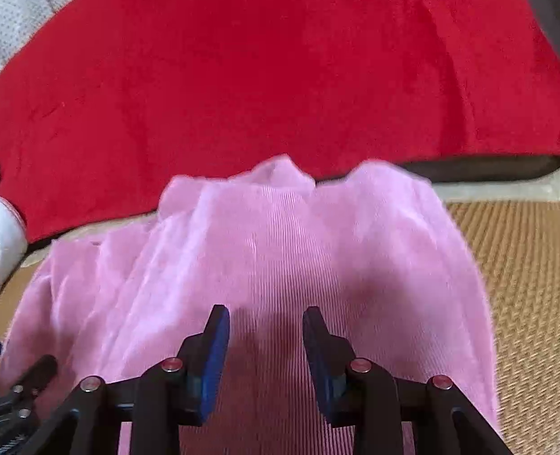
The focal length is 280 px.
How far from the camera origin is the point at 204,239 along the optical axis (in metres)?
0.164

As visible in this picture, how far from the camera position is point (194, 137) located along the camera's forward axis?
281mm

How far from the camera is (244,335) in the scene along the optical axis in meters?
0.127

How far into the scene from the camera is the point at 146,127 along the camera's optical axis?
0.954ft

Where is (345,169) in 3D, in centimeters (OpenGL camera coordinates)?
(6.2, 5.5, -25.4)

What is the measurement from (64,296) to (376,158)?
12.30 inches

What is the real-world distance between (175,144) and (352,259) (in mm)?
237

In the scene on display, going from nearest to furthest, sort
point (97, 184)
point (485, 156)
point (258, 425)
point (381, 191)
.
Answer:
point (258, 425)
point (381, 191)
point (485, 156)
point (97, 184)

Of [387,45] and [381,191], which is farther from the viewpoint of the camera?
[387,45]

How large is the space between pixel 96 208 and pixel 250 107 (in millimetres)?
253

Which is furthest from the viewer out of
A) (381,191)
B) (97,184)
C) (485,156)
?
(97,184)

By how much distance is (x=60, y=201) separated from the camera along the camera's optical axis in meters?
0.337

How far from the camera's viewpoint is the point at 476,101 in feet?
0.678

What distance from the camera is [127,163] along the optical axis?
30.4 cm

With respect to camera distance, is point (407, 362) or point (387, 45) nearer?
point (407, 362)

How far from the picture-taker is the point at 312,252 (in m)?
0.157

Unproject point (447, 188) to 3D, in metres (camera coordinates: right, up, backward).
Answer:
(0.169, 0.040, -0.240)

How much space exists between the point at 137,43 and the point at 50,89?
210 mm

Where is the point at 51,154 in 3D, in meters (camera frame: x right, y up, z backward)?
(-0.371, 0.125, -0.327)

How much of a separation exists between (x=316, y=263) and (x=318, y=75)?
7.57 inches

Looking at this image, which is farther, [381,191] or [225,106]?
[225,106]

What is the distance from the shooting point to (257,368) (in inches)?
4.54

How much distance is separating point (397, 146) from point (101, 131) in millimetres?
364
